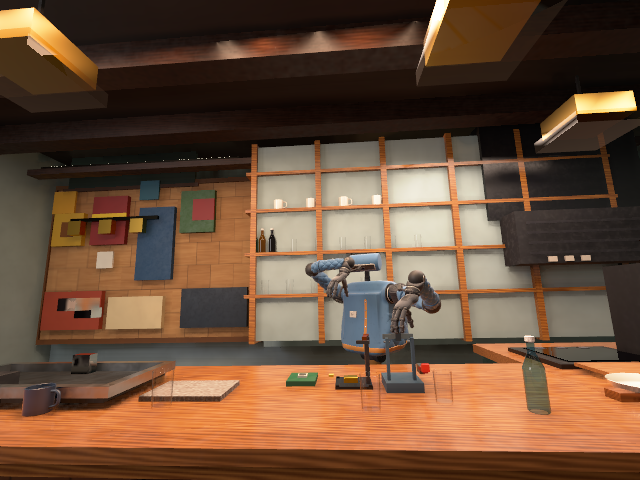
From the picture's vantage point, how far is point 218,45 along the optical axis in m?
1.934

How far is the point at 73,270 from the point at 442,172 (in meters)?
4.010

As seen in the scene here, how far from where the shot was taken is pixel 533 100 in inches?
100.84

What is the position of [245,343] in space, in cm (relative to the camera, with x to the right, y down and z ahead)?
(-81.4, 113.1, 342.1)

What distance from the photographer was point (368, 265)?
6.599 ft

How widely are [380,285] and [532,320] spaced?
5.062ft

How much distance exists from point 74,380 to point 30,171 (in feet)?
9.428

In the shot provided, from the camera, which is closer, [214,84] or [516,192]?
[214,84]

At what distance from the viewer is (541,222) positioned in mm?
2452

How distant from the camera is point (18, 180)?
327.7 centimetres

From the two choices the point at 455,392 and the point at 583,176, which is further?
the point at 583,176

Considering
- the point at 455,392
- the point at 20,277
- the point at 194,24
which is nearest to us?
the point at 455,392

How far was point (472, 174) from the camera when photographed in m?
2.818

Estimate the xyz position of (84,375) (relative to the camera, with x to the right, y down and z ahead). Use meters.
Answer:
(-1.141, 0.656, 1.516)

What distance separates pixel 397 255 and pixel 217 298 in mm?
1868

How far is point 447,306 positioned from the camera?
2.638 metres

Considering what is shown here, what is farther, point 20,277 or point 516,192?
point 20,277

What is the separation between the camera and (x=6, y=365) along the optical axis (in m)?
1.617

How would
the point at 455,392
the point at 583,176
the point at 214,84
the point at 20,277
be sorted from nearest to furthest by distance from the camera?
the point at 455,392 < the point at 214,84 < the point at 583,176 < the point at 20,277

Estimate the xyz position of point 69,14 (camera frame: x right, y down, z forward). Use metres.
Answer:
(-1.468, -1.321, 1.834)

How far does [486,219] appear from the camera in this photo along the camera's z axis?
8.987 ft

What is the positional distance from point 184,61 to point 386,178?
70.08 inches

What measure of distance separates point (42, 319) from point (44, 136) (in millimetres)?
1909
